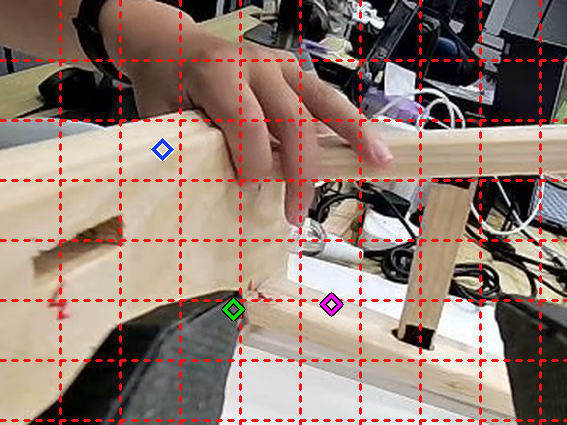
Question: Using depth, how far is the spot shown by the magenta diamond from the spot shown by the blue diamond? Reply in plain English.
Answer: The actual distance between the spot shown by the magenta diamond and the spot shown by the blue diamond is close to 17.0 cm.

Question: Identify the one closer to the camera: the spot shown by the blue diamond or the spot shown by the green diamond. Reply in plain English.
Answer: Between the spot shown by the blue diamond and the spot shown by the green diamond, the one more in the foreground is the spot shown by the green diamond.

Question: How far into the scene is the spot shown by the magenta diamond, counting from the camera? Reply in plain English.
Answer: The spot shown by the magenta diamond sits 32.6 cm from the camera.

